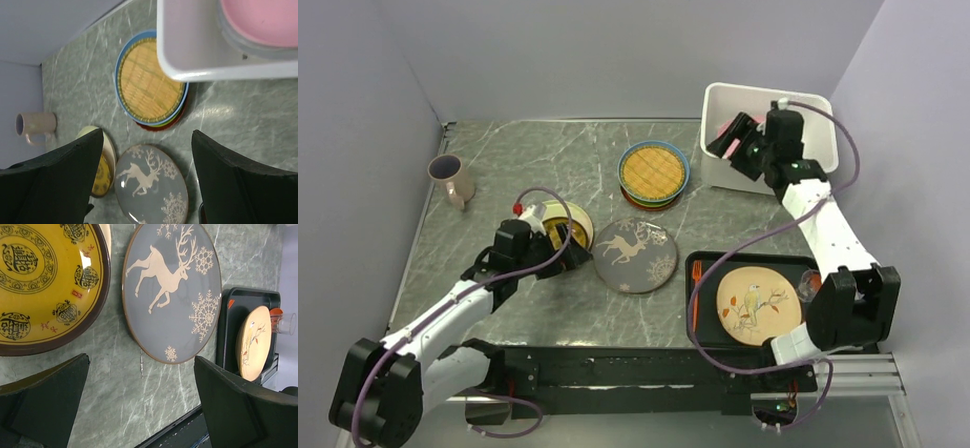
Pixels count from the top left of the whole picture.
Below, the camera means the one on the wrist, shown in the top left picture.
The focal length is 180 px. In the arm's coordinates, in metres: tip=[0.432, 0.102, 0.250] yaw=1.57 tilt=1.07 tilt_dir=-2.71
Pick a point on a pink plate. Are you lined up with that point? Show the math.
Pink plate: pixel (265, 21)
Going straight down, the gripper lands at: (229, 125)
Offset right in the picture ≈ 0.069 m
Offset up in the picture ≈ 0.144 m
Picture right, in the arm's axes = (cos(yaw), sin(yaw)) = (cos(1.57), sin(1.57)) = (0.001, 1.000)
Picture up, in the arm's axes = (-sin(yaw), cos(yaw)) = (-1.000, 0.001)
Move = offset right × picture right + offset up × picture up = 0.069 × (0.001, 1.000) + 0.144 × (-1.000, 0.001) = (-0.144, 0.069) m
Target = tip + move = (0.432, 0.102) + (-0.144, 0.069) = (0.288, 0.171) m
Length of the move = √((-0.144)² + 0.069²) = 0.160 m
Lined up (within 0.02 m)? 0.160 ≥ 0.02, so no
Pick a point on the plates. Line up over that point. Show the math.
Plates: pixel (148, 165)
Going straight down, the gripper lands at: (229, 125)
Offset right in the picture ≈ -0.184 m
Offset up in the picture ≈ -0.098 m
Picture right, in the arm's axes = (cos(yaw), sin(yaw)) = (cos(1.57), sin(1.57)) = (0.001, 1.000)
Picture up, in the arm's axes = (-sin(yaw), cos(yaw)) = (-1.000, 0.001)
Move = offset right × picture right + offset up × picture up = -0.184 × (0.001, 1.000) + (-0.098) × (-1.000, 0.001) = (0.098, -0.184) m
Target = tip + move = (0.432, 0.102) + (0.098, -0.184) = (0.530, -0.082) m
Length of the move = √(0.098² + (-0.184)²) = 0.208 m
Lined up before the move (within 0.02 m)? 0.208 ≥ 0.02, so no
